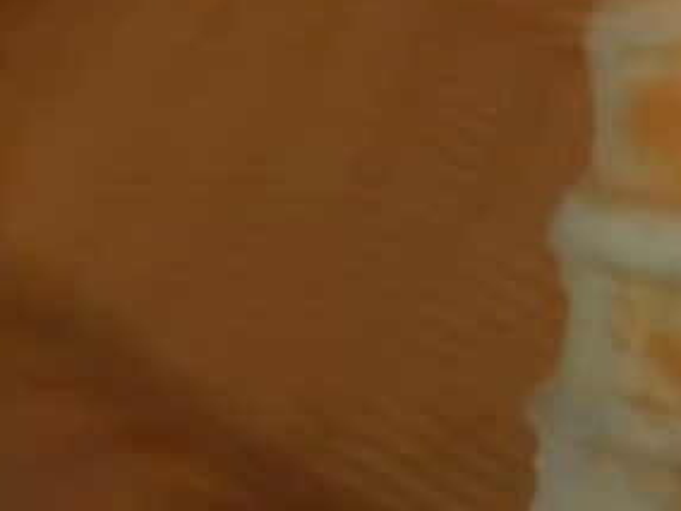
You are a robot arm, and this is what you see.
Camera distance of pixel <243, 322>? Measure in cm. Answer in JSON. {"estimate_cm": 31.6}
What depth would a depth sensor at the camera report for pixel <420, 406>? Measure in cm. Answer in JSON. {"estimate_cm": 30.2}
Checking: how far is pixel <440, 272> from my camera right now? Measure in cm. Answer in JSON. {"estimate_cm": 30.8}
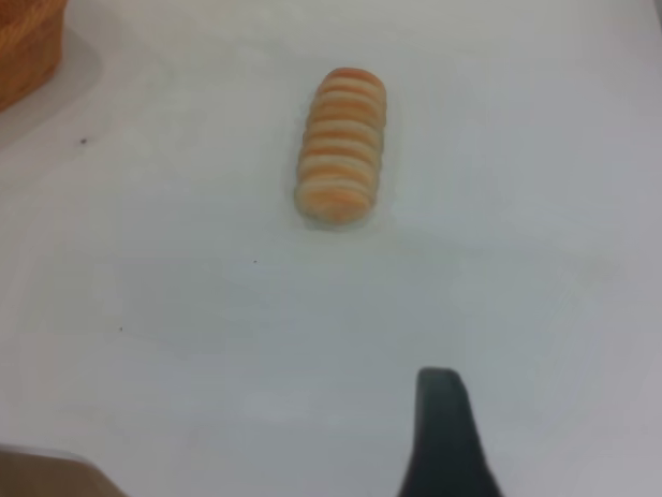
Camera distance of pixel <485, 128>? Measure in cm. Answer in JSON. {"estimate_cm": 57.3}
What depth would a depth sensor at the camera report for pixel <340, 391>? Measure in cm. Answer in JSON. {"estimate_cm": 43.9}
Checking: how far is pixel <331, 261> from my camera right now? Measure in cm. Answer in JSON. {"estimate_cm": 49.1}
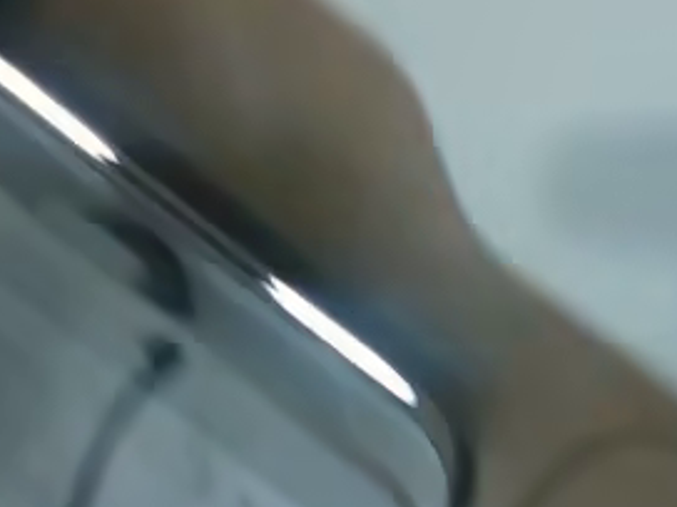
Camera distance of pixel <553, 55>? Measure in cm. Answer in JSON. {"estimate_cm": 37.5}
What depth would a depth sensor at the camera report for pixel <384, 289>? Measure in cm. Answer in JSON. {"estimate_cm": 116.9}
Checking: how far is pixel <606, 123> from my camera right now? Measure in cm. Answer in JSON. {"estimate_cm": 37.4}
